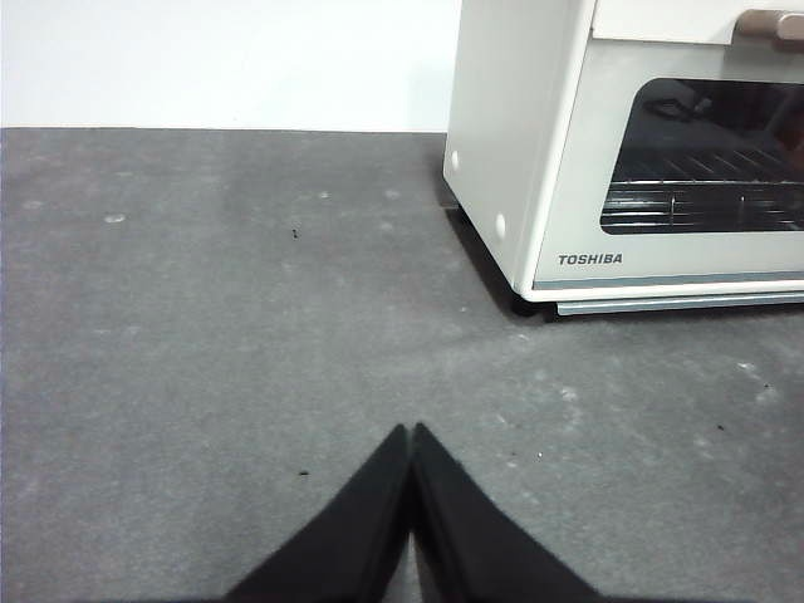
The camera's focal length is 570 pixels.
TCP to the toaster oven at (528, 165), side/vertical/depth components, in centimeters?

Your fingertips get to the toaster oven at (528, 165) if you move the hand 6.5cm to the right, 3.1cm up and 22.4cm forward.

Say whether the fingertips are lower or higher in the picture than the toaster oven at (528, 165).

The fingertips are lower in the picture.

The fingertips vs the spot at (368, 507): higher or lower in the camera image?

The fingertips are higher in the camera image.

